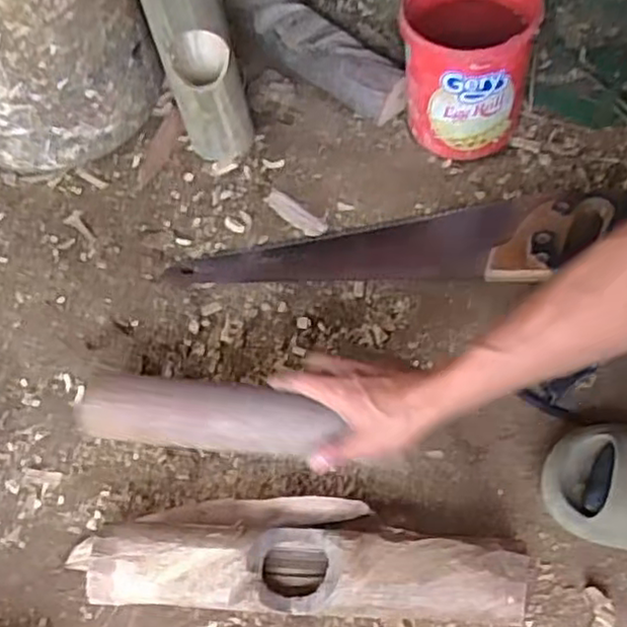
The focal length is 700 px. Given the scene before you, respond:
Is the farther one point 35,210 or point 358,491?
point 35,210

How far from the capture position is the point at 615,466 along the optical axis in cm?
59.1

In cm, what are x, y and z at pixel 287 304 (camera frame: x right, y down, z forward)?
(-2.8, -0.9, 77.4)

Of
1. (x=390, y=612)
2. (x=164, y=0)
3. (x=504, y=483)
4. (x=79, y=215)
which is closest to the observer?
(x=390, y=612)

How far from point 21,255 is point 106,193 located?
12.3cm

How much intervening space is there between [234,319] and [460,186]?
304 mm

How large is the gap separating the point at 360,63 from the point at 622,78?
0.315 meters

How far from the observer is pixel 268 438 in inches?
23.87

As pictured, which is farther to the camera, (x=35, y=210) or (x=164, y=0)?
(x=35, y=210)

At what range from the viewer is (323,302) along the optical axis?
2.538 ft

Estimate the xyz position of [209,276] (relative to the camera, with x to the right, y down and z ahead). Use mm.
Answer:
(-116, -40, 795)

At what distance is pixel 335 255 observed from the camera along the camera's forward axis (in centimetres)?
78.4

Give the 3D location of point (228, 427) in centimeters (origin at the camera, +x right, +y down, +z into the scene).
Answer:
(-7.5, 10.2, 61.7)

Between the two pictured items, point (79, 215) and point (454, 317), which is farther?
point (79, 215)

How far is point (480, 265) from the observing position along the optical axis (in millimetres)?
747

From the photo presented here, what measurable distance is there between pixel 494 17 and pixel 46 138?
20.73 inches

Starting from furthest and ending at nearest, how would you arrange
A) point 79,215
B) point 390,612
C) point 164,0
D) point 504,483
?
1. point 79,215
2. point 164,0
3. point 504,483
4. point 390,612

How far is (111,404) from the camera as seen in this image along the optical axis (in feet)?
2.098

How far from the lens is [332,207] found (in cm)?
82.6

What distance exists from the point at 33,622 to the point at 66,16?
0.591 m

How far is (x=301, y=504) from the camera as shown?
24.89 inches

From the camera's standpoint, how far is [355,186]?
0.836 metres

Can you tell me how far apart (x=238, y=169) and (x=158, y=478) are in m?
0.381
